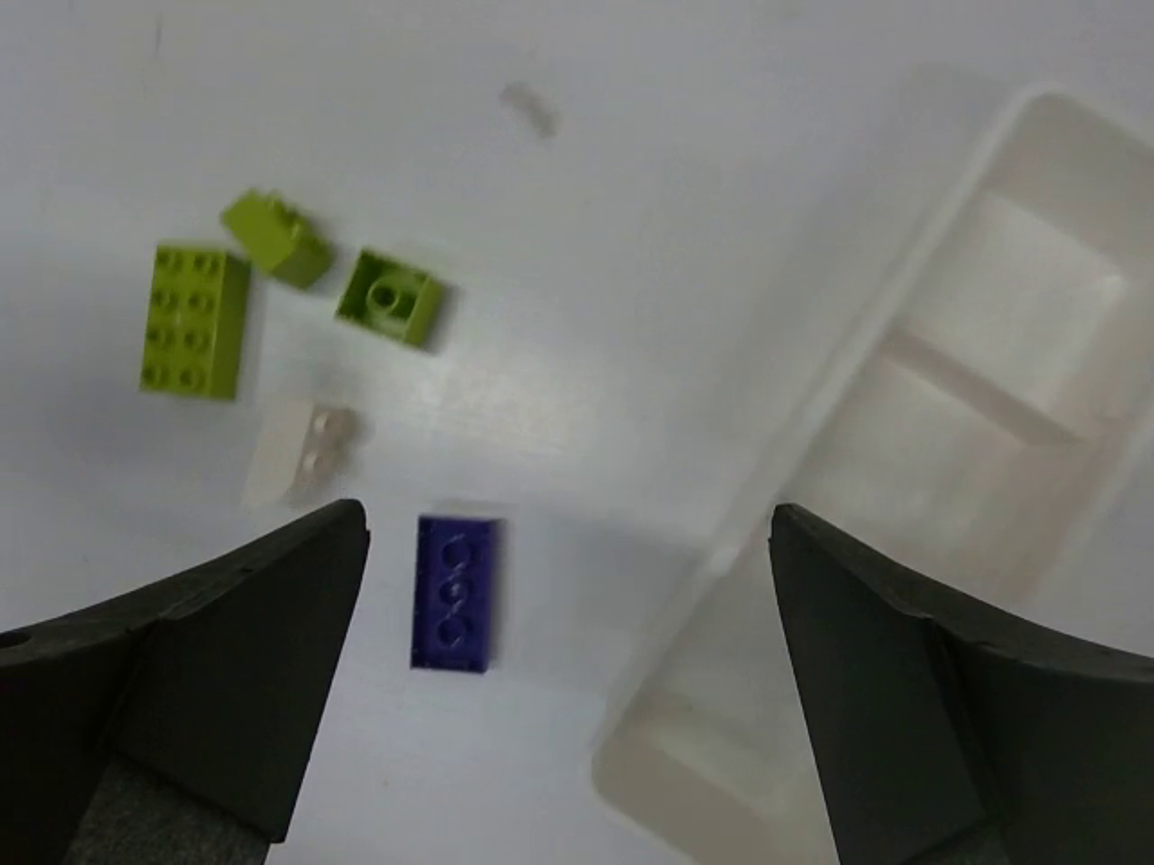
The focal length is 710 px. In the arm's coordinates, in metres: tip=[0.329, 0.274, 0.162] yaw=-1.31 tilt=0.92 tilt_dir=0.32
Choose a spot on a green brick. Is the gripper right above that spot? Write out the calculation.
Green brick: at (199, 298)
Going straight down, the gripper lands at: (612, 489)
Gap right in the image ≈ -0.170 m
Gap up in the image ≈ 0.080 m
Image right, in the arm's axes = (cos(yaw), sin(yaw)) = (cos(-1.31), sin(-1.31)) = (0.258, -0.966)
Image up, in the arm's axes = (-sin(yaw), cos(yaw)) = (0.966, 0.258)
Move = gap right × image right + gap up × image up = -0.170 × (0.258, -0.966) + 0.080 × (0.966, 0.258) = (0.033, 0.185) m
Target = tip + move = (0.329, 0.274) + (0.033, 0.185) = (0.362, 0.459) m
Length of the move = √(0.033² + 0.185²) = 0.188 m
Lined up (within 0.02 m)? 0.188 ≥ 0.02, so no
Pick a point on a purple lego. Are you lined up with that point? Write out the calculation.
Purple lego: at (455, 548)
Going straight down, the gripper lands at: (612, 489)
Gap right in the image ≈ -0.064 m
Gap up in the image ≈ -0.024 m
Image right, in the arm's axes = (cos(yaw), sin(yaw)) = (cos(-1.31), sin(-1.31)) = (0.258, -0.966)
Image up, in the arm's axes = (-sin(yaw), cos(yaw)) = (0.966, 0.258)
Move = gap right × image right + gap up × image up = -0.064 × (0.258, -0.966) + (-0.024) × (0.966, 0.258) = (-0.040, 0.056) m
Target = tip + move = (0.329, 0.274) + (-0.040, 0.056) = (0.289, 0.330) m
Length of the move = √((-0.040)² + 0.056²) = 0.069 m
Lined up (within 0.02 m)? 0.069 ≥ 0.02, so no
